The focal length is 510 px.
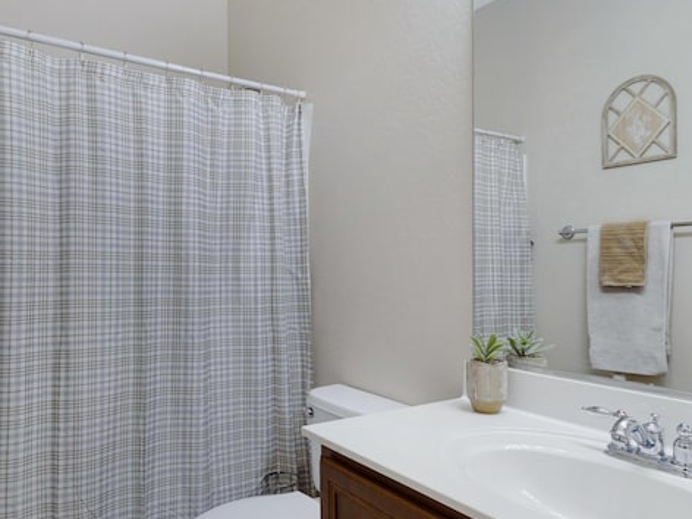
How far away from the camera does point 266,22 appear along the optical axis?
7.82 ft

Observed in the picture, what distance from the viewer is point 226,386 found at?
1840mm

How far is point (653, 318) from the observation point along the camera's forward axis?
42.2 inches

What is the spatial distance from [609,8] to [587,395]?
2.86 ft

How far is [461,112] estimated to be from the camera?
4.74 ft

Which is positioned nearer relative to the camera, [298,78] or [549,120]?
[549,120]

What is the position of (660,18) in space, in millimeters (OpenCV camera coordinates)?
(645, -494, 1059)

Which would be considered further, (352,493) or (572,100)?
(572,100)

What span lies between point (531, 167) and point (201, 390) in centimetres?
130

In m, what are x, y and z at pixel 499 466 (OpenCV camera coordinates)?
(0.32, 0.43, 1.04)

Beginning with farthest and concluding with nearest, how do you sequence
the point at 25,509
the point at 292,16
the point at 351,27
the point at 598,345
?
1. the point at 292,16
2. the point at 351,27
3. the point at 25,509
4. the point at 598,345

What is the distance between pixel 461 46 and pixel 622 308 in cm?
83

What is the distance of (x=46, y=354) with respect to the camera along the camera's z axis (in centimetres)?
152

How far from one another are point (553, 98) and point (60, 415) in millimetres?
1666

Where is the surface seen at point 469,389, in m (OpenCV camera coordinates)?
(0.32, 0.33, 1.29)

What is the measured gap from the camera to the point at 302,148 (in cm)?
205

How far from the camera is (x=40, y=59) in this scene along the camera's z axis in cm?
153

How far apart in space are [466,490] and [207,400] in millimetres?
1194

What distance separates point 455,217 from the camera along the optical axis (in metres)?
1.46

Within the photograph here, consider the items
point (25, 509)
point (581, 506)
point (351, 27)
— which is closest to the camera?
point (581, 506)

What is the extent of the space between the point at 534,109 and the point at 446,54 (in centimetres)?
33

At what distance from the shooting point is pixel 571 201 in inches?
48.2

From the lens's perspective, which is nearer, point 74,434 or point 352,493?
point 352,493
